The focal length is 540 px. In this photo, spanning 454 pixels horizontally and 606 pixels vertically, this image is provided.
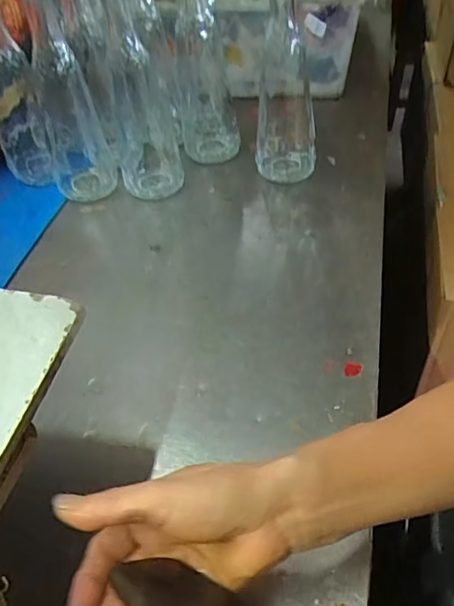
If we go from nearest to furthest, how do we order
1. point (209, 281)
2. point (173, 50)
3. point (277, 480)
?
point (277, 480) < point (209, 281) < point (173, 50)

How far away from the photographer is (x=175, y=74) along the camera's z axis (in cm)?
62.5

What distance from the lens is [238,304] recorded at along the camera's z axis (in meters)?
0.503

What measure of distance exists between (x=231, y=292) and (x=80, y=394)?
16.5 cm

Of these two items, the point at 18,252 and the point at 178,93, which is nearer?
the point at 18,252

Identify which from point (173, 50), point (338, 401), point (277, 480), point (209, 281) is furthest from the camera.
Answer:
point (173, 50)

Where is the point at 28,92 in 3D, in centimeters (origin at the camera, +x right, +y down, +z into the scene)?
(-19.6, -20.8, 57.1)

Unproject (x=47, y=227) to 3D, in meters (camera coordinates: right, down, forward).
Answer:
(-0.190, -0.080, 0.601)

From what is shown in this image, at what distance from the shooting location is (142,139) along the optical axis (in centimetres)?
60.2

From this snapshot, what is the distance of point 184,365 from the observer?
45.7cm

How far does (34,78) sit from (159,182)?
0.505ft

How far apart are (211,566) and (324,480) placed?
3.08 inches

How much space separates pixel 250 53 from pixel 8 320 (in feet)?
1.714

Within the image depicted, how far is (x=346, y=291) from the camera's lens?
1.695 ft

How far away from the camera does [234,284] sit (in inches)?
20.63

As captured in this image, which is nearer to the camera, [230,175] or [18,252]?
[18,252]

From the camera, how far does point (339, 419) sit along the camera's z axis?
1.341 feet

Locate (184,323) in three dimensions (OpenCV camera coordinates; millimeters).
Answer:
(-37, 19, 486)

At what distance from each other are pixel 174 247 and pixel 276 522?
1.153 feet

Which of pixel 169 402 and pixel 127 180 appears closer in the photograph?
pixel 169 402

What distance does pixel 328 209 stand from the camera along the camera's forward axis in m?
0.604

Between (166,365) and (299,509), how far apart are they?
8.52 inches

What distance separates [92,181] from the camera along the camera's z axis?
63.9 centimetres
